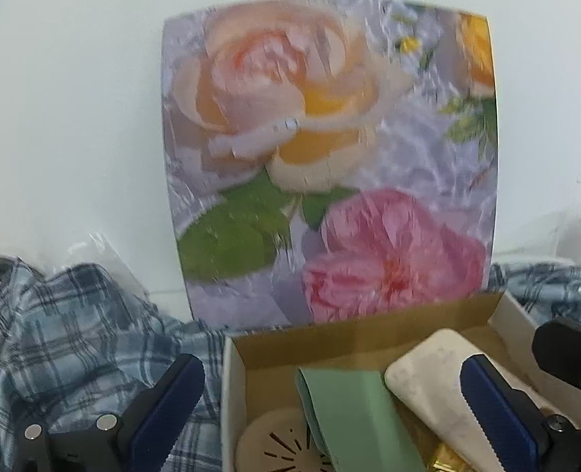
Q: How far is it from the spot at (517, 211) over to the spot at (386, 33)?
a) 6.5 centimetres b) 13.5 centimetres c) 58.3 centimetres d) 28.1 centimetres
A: d
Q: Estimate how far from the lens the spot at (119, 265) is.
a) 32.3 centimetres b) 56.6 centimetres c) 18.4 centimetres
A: a
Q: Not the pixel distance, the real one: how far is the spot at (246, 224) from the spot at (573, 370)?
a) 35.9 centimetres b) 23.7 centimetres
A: b
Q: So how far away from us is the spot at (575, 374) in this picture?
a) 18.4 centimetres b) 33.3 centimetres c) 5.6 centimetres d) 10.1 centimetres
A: c
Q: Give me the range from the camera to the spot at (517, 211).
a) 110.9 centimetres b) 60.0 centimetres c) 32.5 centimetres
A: c
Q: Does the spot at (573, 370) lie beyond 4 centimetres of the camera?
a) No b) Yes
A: b
